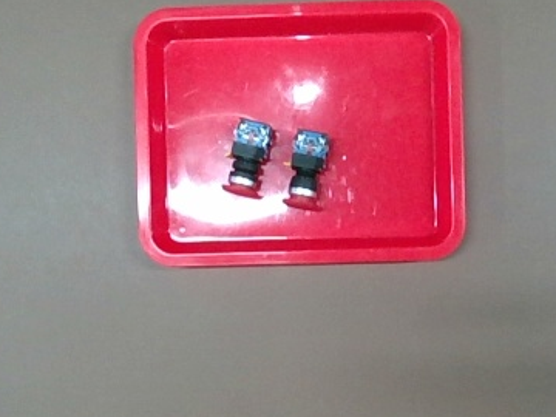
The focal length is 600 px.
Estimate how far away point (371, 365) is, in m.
0.636
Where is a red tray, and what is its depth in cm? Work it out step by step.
Location: (365, 73)
Endpoints: (138, 137), (462, 129)
Apparent size = sqrt((462 - 138)^2 + (137 - 129)^2) = 324 px
True size: about 33.2 cm
Depth = focal length * true size / apparent size = 600 * 33.2 / 324 = 61.5 cm
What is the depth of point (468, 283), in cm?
63.5
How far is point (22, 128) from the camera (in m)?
0.639
